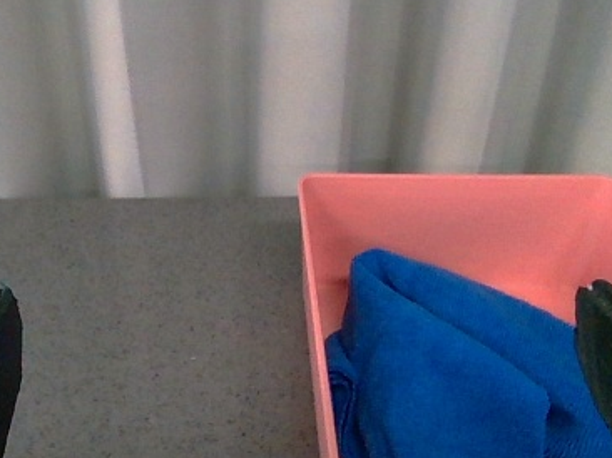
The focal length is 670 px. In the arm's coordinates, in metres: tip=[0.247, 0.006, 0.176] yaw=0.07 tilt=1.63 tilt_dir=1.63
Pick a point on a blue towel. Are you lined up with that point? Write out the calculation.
Blue towel: at (457, 388)
Spot straight below the gripper: below the image
Offset right in the image: about 0.122 m
Offset up in the image: about 0.204 m
Image right, in the arm's axes = (cos(yaw), sin(yaw)) = (cos(0.07), sin(0.07)) = (0.998, 0.070)
Image up, in the arm's axes = (-sin(yaw), cos(yaw)) = (-0.070, 0.998)
Move = offset right * image right + offset up * image up = 0.122 * (0.998, 0.070) + 0.204 * (-0.070, 0.998) = (0.107, 0.212) m
Target = tip + move = (0.247, 0.006) + (0.107, 0.212) = (0.354, 0.218) m
Length of the move = sqrt(0.107^2 + 0.212^2) = 0.237 m
Lined up (within 0.02 m)? 0.237 >= 0.02, so no
